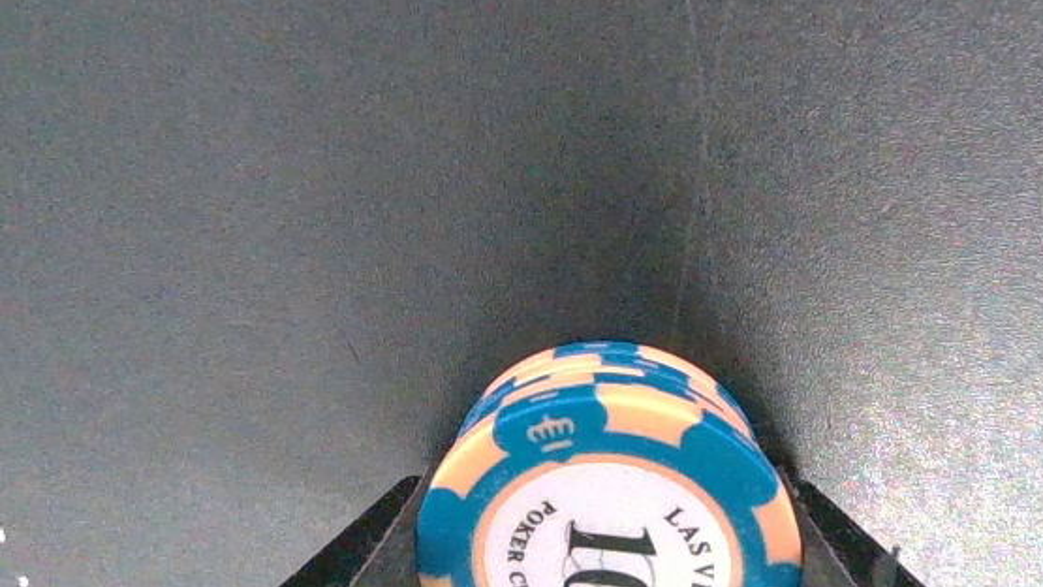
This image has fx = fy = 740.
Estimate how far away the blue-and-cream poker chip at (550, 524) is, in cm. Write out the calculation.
Physical size: about 3.9 cm
Endpoints: (418, 524), (795, 524)
Size in pixels = 795 - 418 = 377 px
Depth = focal length * physical size / size in pixels = 740 * 3.9 / 377 = 7.7 cm
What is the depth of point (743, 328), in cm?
8.8
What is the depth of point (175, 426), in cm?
9.9
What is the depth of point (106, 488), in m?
0.103
